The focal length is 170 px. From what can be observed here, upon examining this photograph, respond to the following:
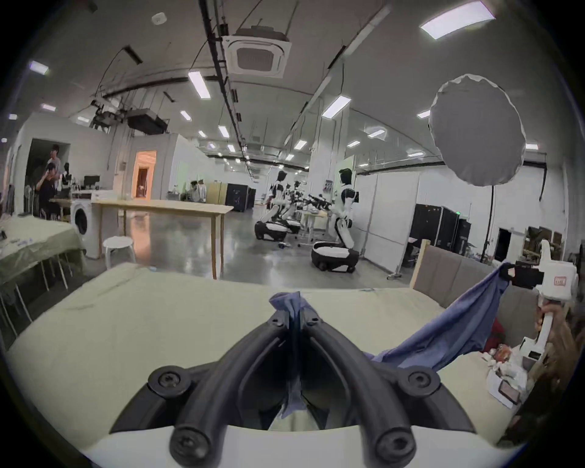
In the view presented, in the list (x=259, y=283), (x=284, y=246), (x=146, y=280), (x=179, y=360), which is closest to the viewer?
(x=179, y=360)

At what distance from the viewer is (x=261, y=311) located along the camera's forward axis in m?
0.667

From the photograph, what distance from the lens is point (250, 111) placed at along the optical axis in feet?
21.475

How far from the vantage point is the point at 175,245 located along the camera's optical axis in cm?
263.2

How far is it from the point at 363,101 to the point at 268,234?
5.945 meters

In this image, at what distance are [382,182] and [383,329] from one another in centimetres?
307.0

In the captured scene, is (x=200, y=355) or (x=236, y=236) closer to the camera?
(x=200, y=355)

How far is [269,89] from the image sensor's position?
4.940 metres

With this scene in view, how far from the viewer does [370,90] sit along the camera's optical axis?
4.012 m

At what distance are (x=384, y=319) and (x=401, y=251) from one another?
2.219 metres

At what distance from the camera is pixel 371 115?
5578mm

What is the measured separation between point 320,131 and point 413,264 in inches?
201.90

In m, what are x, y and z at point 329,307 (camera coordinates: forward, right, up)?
(0.772, 0.175, -0.349)

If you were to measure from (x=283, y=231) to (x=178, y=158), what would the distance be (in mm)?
5482

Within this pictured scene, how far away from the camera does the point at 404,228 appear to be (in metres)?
2.423

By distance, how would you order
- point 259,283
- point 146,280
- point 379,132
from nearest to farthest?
point 146,280, point 259,283, point 379,132

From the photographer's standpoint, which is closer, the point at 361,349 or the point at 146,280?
the point at 361,349

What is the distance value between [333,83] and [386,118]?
9.191ft

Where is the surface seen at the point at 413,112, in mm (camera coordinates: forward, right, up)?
(4253, 4437, 4456)

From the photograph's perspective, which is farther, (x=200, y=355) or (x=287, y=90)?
(x=287, y=90)

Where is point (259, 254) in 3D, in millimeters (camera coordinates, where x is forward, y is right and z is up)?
(2858, -552, -331)

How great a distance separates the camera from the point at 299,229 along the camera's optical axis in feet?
16.172

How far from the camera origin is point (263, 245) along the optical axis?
343.3 centimetres
